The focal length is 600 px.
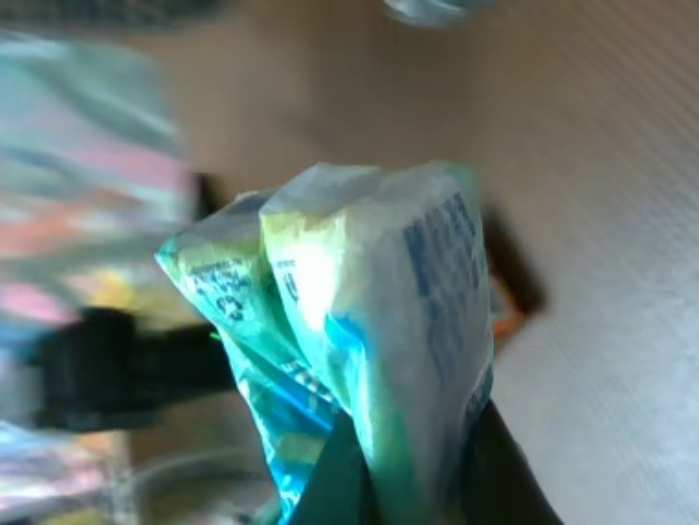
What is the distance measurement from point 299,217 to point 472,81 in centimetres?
19.1

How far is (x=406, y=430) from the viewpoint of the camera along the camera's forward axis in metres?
0.076

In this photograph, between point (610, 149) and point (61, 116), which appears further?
point (61, 116)

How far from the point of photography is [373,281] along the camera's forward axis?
2.96 inches

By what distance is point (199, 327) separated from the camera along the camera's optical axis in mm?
545

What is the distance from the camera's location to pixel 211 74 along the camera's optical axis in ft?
1.894

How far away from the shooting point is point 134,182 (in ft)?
3.415

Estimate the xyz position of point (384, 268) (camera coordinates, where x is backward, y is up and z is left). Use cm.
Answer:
(-7.6, -0.1, -0.5)

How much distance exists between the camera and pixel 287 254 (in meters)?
0.085

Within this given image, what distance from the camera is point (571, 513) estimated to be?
9.27 inches

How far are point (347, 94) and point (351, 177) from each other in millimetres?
263

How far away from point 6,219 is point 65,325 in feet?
2.082

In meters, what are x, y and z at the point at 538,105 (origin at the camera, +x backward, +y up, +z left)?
(-0.220, 0.060, -0.072)

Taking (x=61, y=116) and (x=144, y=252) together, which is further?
(x=144, y=252)

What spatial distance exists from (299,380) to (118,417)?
1.332 ft

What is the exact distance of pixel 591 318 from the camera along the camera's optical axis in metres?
0.212

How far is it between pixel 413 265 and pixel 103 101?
3.101ft

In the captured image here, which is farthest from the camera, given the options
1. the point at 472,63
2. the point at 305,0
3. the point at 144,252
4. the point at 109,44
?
the point at 144,252

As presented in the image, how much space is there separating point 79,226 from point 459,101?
95.7 centimetres

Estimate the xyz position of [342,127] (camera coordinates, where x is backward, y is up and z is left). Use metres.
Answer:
(-0.360, 0.082, 0.004)

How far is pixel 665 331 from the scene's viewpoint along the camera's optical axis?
7.33 inches

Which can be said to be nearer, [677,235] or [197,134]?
[677,235]

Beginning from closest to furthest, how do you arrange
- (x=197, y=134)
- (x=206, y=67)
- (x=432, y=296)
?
(x=432, y=296) < (x=206, y=67) < (x=197, y=134)
